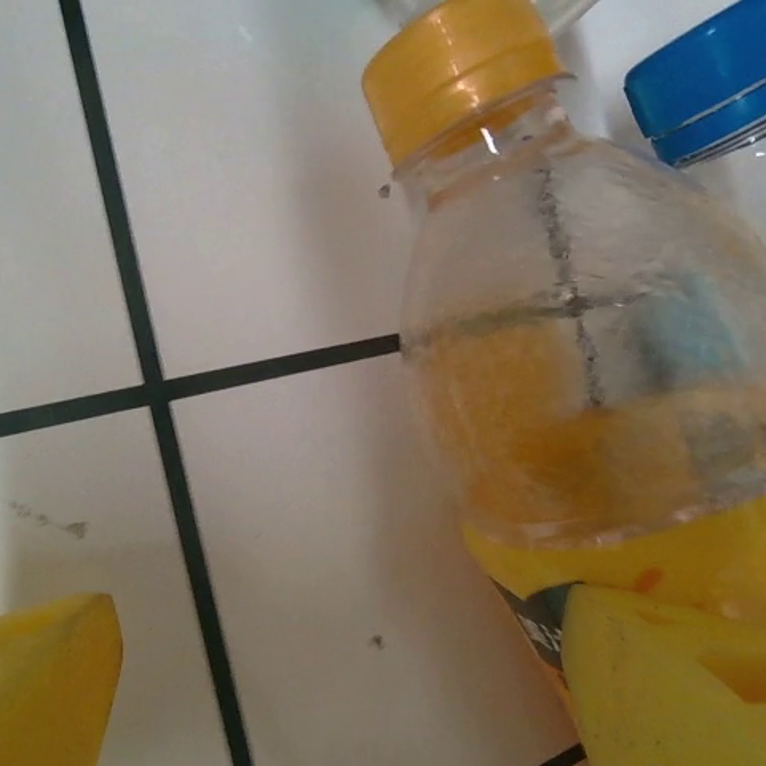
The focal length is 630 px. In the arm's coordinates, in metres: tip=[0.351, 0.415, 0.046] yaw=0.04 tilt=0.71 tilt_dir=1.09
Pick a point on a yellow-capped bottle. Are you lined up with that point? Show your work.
Yellow-capped bottle: pixel (580, 366)
Spot straight below the gripper: (277, 591)
Offset right in the image: about 0.027 m
Offset up in the image: about 0.036 m
Image right, in the arm's axes = (cos(yaw), sin(yaw)) = (cos(0.04), sin(0.04)) = (0.999, 0.040)
Image up, in the arm's axes = (-sin(yaw), cos(yaw)) = (-0.040, 0.999)
Move = offset right * image right + offset up * image up = 0.027 * (0.999, 0.040) + 0.036 * (-0.040, 0.999) = (0.026, 0.037) m
Goal = tip + move = (0.351, 0.415) + (0.026, 0.037) = (0.377, 0.452) m
Distance to move = sqrt(0.026^2 + 0.037^2) = 0.045 m
Lined up (within 0.02 m)? 0.045 >= 0.02, so no
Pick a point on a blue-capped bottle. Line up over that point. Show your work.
Blue-capped bottle: pixel (726, 72)
Spot straight below the gripper: (277, 591)
Offset right in the image: about 0.069 m
Offset up in the image: about 0.092 m
Image right, in the arm's axes = (cos(yaw), sin(yaw)) = (cos(0.04), sin(0.04)) = (0.999, 0.040)
Image up, in the arm's axes = (-sin(yaw), cos(yaw)) = (-0.040, 0.999)
Move = offset right * image right + offset up * image up = 0.069 * (0.999, 0.040) + 0.092 * (-0.040, 0.999) = (0.065, 0.095) m
Goal = tip + move = (0.351, 0.415) + (0.065, 0.095) = (0.416, 0.510) m
Distance to move = sqrt(0.065^2 + 0.095^2) = 0.115 m
Already lined up (within 0.02 m)? 0.115 >= 0.02, so no
